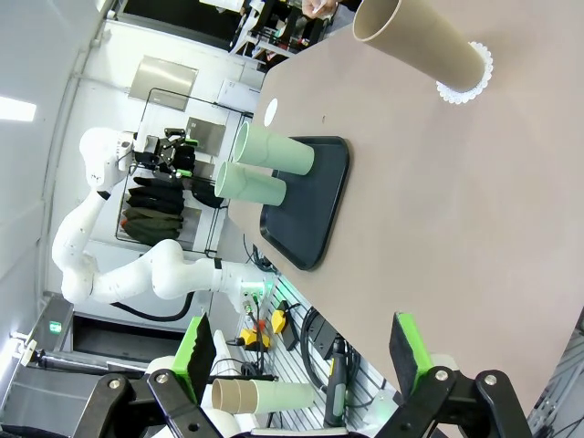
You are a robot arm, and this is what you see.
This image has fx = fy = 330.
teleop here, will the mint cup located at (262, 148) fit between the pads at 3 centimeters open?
nope
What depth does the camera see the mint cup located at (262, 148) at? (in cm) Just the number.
63.3
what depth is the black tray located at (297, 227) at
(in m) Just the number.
0.711
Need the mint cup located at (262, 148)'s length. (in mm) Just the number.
171
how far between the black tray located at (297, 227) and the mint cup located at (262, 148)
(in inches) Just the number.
7.3
